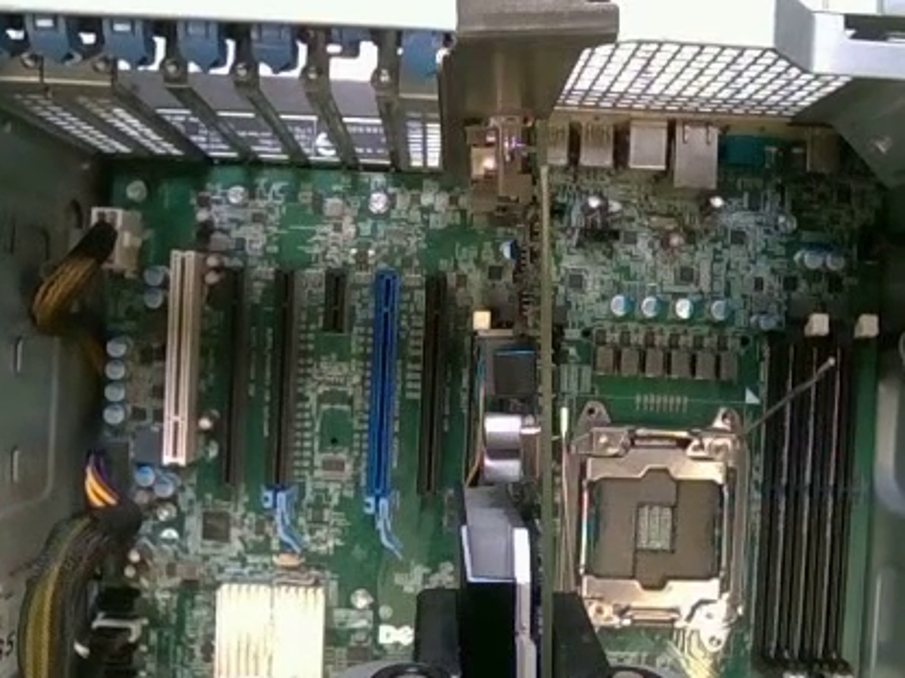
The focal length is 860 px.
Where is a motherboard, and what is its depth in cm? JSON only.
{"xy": [304, 321], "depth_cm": 35.4}
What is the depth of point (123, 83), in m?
0.250
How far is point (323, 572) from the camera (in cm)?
35.7
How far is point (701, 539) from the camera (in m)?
0.357
